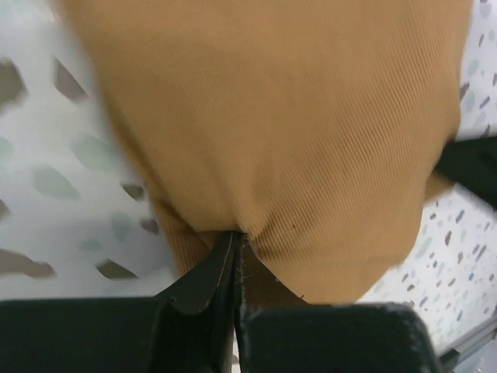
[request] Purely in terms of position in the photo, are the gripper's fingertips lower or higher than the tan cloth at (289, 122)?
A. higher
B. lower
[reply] B
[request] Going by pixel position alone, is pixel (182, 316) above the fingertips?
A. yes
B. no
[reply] B
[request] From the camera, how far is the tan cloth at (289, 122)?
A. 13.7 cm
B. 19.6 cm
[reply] A
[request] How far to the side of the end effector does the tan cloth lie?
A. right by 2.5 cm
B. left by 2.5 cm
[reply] A
